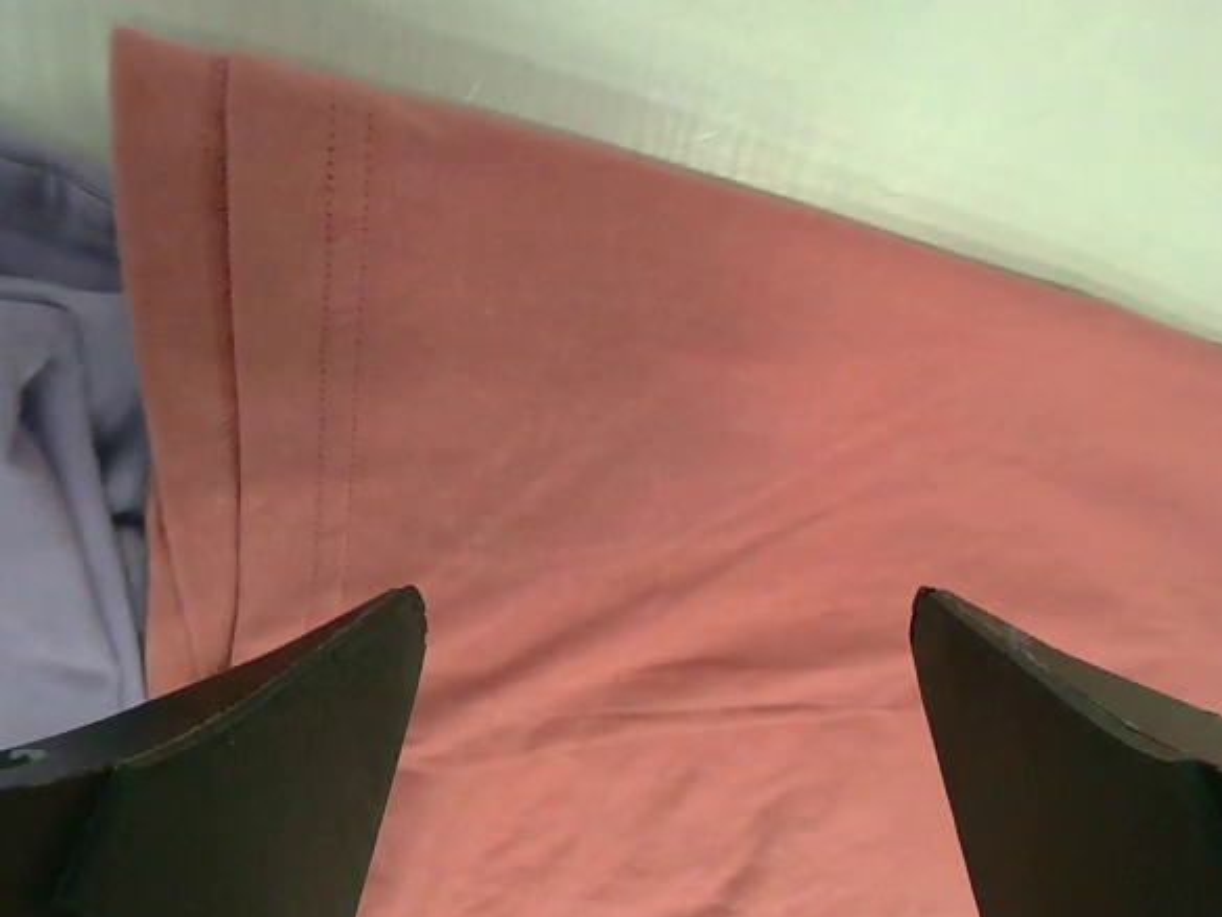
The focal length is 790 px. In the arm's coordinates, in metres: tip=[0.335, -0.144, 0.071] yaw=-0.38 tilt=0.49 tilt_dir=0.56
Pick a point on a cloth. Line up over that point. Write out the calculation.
Cloth: at (666, 423)
Where the gripper would land: (577, 486)
Offset right in the image ≈ 0.022 m
Offset up in the image ≈ 0.014 m
Image right, in the arm's axes = (cos(yaw), sin(yaw)) = (cos(-0.38), sin(-0.38)) = (0.929, -0.371)
Image up, in the arm's axes = (-sin(yaw), cos(yaw)) = (0.371, 0.929)
Move = offset right × image right + offset up × image up = 0.022 × (0.929, -0.371) + 0.014 × (0.371, 0.929) = (0.026, 0.005) m
Target = tip + move = (0.335, -0.144) + (0.026, 0.005) = (0.361, -0.139) m
Distance to move = √(0.026² + 0.005²) = 0.026 m
Lined up already (within 0.02 m)? 0.026 ≥ 0.02, so no
